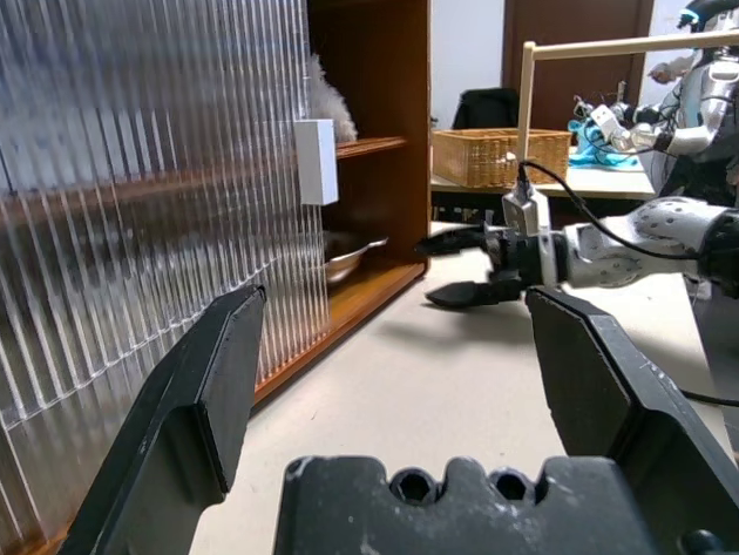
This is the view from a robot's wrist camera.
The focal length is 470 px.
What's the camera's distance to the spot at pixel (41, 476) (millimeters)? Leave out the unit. 204
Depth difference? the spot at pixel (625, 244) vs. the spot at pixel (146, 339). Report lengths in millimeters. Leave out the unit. 148
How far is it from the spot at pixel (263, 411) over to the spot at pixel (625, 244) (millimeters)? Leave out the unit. 324
